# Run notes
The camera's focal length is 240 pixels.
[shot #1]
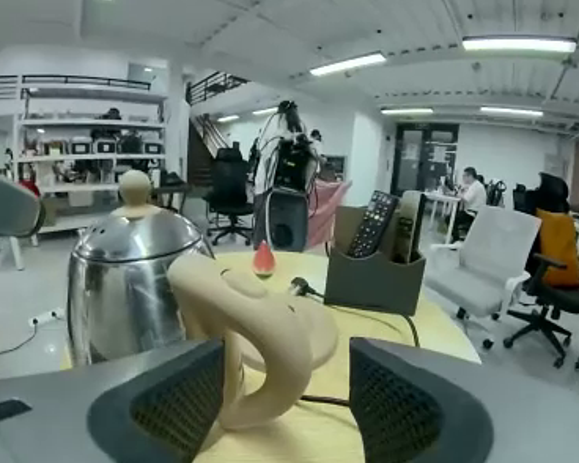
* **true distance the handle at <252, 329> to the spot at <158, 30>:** 428 centimetres.
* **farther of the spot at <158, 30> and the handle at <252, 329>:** The spot at <158, 30>.
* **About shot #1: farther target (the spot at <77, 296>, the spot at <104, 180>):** The spot at <104, 180>.
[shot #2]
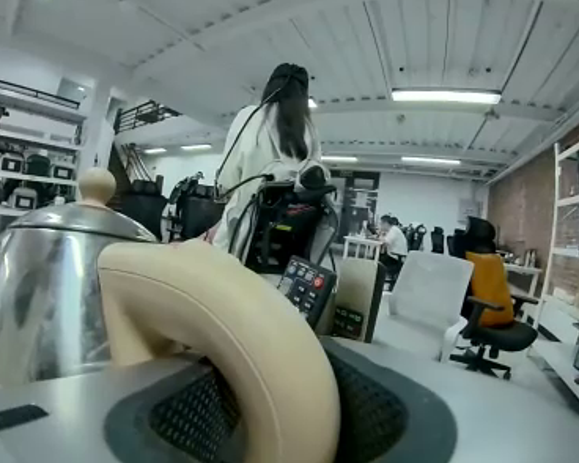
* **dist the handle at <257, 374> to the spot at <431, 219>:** 558 centimetres.
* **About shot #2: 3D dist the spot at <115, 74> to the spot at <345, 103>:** 359 centimetres.
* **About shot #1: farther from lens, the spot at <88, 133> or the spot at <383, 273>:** The spot at <88, 133>.
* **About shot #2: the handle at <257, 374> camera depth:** 7 centimetres.
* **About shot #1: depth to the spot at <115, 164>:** 277 centimetres.
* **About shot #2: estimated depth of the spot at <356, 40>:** 206 centimetres.
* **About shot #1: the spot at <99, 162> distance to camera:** 269 centimetres.
